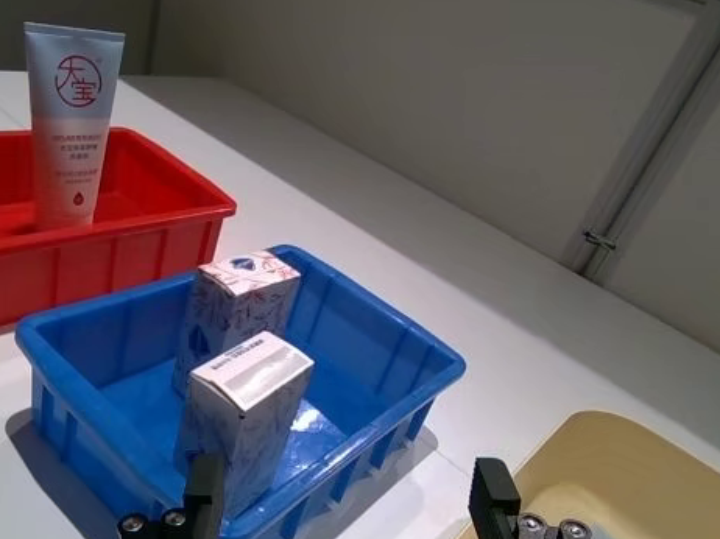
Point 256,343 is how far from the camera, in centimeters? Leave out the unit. 32.9
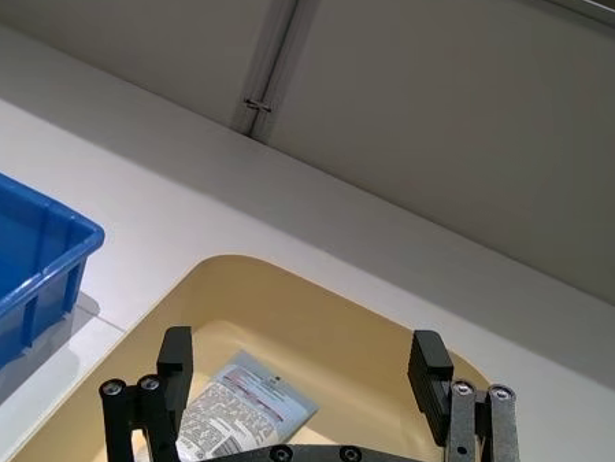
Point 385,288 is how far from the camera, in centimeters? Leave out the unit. 62.9
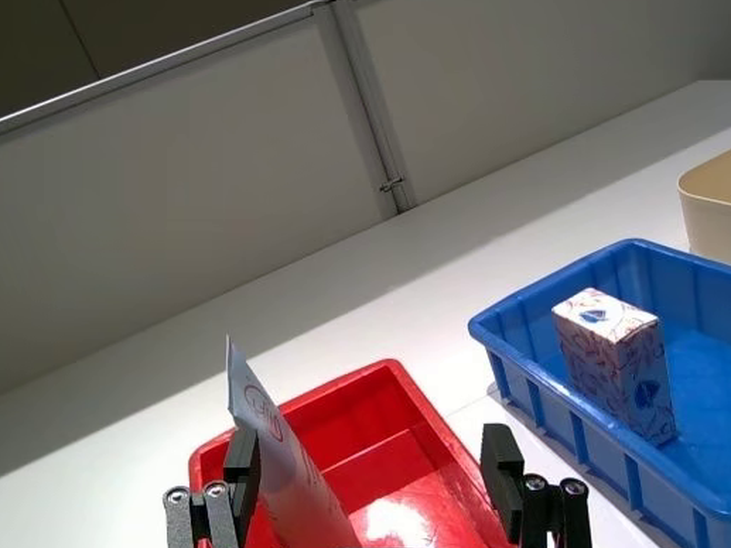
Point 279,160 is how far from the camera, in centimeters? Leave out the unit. 82.8
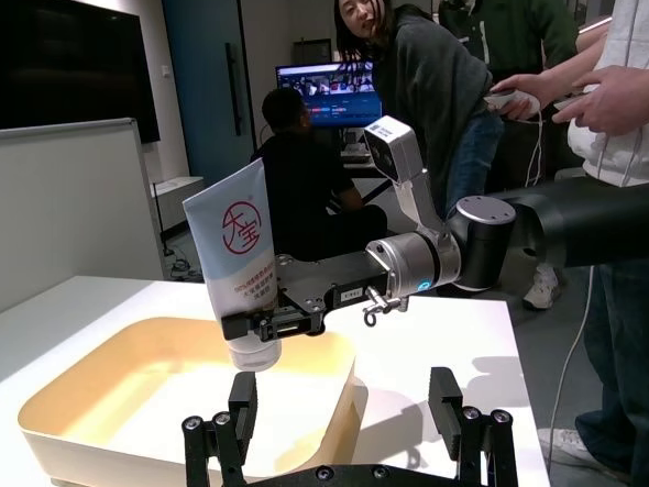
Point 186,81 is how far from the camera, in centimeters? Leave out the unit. 374.3
